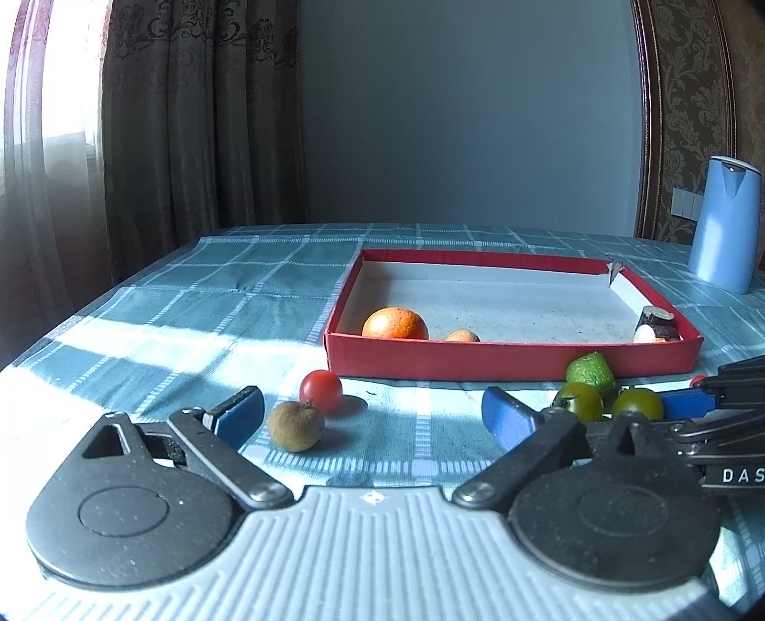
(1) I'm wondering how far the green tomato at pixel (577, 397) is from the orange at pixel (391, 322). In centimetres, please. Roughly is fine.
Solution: Approx. 12 centimetres.
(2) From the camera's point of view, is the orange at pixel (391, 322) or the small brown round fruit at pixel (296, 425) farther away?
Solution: The orange.
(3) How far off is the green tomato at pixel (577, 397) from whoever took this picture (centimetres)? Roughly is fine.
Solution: Approx. 17 centimetres.
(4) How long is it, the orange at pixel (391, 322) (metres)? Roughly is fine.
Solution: Approx. 0.04 metres.
